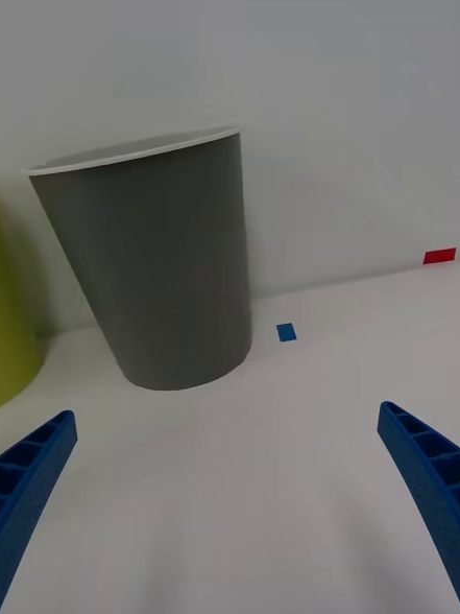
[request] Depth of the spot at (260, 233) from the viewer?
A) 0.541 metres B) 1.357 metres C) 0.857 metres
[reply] A)
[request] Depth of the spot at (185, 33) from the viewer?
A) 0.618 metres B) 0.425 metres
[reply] B)
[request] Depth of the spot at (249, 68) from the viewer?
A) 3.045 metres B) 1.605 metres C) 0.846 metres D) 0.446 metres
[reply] D)
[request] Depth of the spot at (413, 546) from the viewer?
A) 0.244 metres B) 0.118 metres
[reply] A)
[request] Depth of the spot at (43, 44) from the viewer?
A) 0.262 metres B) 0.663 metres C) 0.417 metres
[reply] C)
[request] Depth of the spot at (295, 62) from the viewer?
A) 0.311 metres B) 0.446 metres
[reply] B)
